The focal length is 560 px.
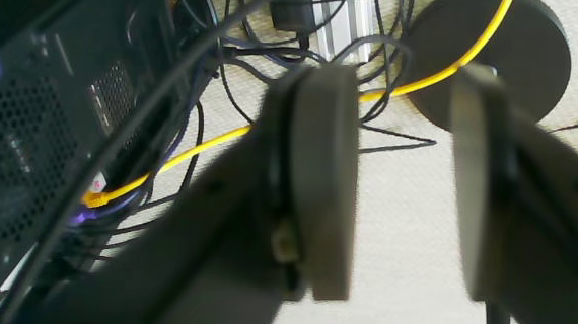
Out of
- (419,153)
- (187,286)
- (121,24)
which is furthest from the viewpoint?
(419,153)

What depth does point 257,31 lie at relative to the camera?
0.706m

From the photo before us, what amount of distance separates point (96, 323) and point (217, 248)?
0.018m

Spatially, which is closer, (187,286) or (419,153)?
(187,286)

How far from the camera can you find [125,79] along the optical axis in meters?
0.573

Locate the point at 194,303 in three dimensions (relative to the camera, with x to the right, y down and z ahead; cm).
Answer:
(-1.1, 1.7, 7.3)

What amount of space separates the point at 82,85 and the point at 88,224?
0.402ft

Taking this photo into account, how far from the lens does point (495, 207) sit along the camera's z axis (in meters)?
0.087

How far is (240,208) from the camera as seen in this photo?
8.5 centimetres

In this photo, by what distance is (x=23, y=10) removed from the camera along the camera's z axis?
45.9 centimetres

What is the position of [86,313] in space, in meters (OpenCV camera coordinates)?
(-0.021, 0.016, 0.067)

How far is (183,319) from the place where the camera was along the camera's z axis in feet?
0.234

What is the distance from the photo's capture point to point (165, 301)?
6.9cm

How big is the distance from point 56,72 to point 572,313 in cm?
47.1

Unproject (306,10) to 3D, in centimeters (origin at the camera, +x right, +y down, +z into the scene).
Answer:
(2.3, -17.7, 64.6)

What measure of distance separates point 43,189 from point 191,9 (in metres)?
0.270

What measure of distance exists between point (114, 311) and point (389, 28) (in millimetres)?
641

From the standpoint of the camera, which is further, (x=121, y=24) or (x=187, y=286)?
(x=121, y=24)

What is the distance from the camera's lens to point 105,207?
54.7 cm

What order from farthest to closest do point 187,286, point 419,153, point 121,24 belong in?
point 419,153 → point 121,24 → point 187,286

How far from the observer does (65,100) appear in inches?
19.53

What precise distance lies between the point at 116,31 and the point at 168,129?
13.5cm
